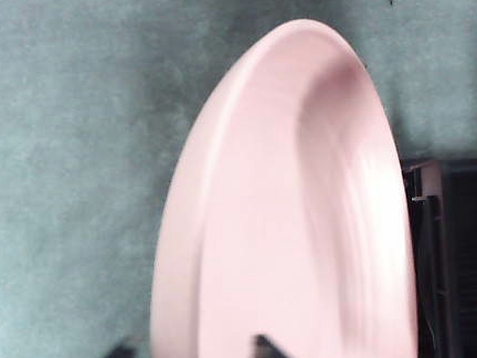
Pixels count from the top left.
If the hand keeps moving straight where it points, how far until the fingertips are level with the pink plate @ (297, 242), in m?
Roughly 0.095 m.
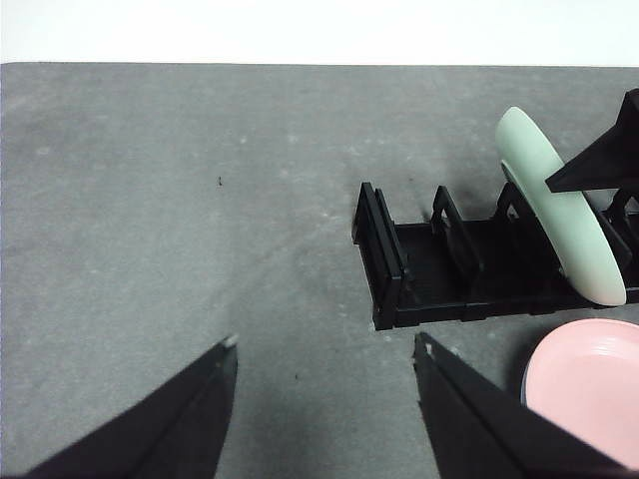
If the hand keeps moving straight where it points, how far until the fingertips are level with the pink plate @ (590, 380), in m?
Roughly 0.227 m.
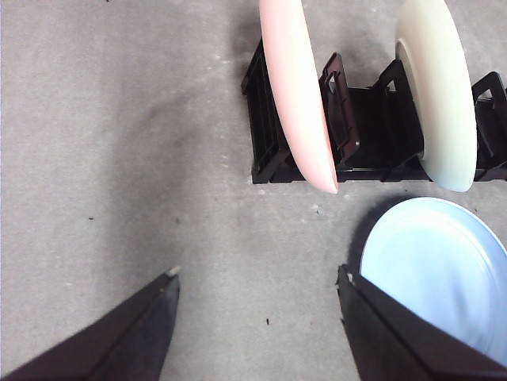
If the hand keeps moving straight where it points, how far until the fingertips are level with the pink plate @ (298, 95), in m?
Roughly 0.143 m.
